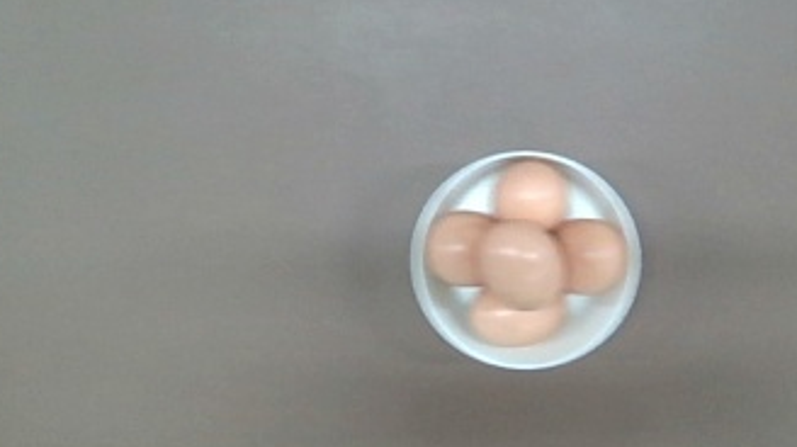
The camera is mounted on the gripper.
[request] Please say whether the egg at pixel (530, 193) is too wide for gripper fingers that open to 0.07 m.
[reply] No.
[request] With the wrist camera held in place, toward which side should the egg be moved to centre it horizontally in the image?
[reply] left
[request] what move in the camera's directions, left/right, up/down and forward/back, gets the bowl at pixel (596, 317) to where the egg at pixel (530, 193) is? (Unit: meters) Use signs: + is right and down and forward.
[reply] (-0.037, -0.067, -0.022)
